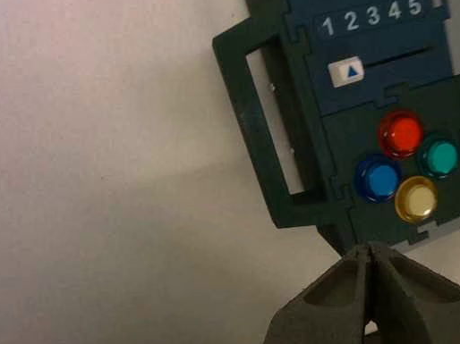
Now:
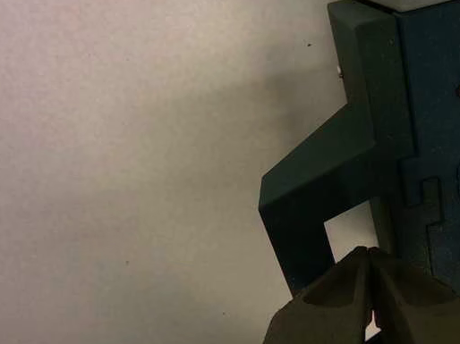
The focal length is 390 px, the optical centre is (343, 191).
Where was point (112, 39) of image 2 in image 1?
[115, 7]
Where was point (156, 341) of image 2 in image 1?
[118, 261]
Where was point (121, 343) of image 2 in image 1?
[86, 264]
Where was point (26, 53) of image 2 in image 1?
[58, 12]
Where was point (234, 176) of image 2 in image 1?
[189, 103]
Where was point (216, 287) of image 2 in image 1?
[172, 200]
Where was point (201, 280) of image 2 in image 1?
[161, 193]
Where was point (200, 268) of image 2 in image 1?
[161, 182]
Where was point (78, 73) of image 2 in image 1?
[90, 26]
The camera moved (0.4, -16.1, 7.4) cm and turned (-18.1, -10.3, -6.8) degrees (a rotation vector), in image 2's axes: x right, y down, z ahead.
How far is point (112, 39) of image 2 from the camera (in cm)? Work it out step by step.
Match in image 1: (115, 7)
Lens distortion: small
Corrected for the turn = (115, 7) rotated by (18.1, 10.3, 6.8) degrees = (193, -177)
Disparity in y = -177 - 39 = -216 px
Pixels from centre = -177 - 191 = -368 px
Depth = (focal length * move down - pixels from centre * move ahead) / disparity = (390 * (-16.1) - (-368) * 7.4) / (-216) = (-6279 - (-2723.2)) / (-216) = -3555.8 / (-216) = 16.5 cm
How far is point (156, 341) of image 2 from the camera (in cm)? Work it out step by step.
Match in image 1: (118, 261)
Lens distortion: small
Corrected for the turn = (118, 261) rotated by (18.1, 10.3, 6.8) degrees = (204, 115)
Disparity in y = 115 - 341 = -226 px
Pixels from centre = 115 - 191 = -76 px
Depth = (focal length * move down - pixels from centre * move ahead) / disparity = (390 * (-16.1) - (-76) * 7.4) / (-226) = (-6279 - (-562.4)) / (-226) = -5716.6 / (-226) = 25.3 cm
